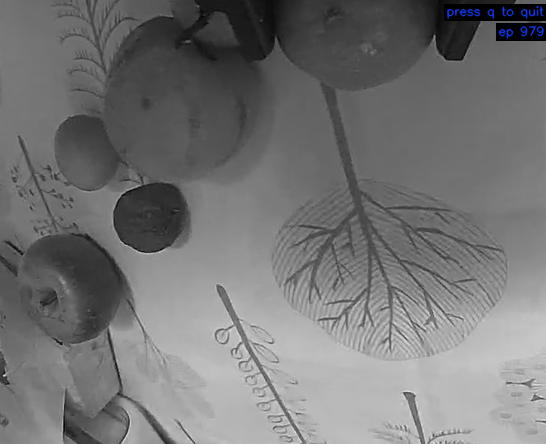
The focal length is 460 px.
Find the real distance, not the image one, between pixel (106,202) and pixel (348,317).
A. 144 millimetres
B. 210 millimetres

A

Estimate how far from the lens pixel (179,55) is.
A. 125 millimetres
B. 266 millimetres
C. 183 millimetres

A

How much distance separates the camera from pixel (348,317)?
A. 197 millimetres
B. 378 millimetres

A

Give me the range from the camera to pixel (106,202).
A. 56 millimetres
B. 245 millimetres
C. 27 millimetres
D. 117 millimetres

B

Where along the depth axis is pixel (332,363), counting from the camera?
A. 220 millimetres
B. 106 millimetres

A

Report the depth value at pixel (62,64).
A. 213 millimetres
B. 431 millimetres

A

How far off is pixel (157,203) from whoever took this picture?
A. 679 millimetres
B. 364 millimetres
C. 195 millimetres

C

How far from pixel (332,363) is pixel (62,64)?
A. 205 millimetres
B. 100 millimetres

A

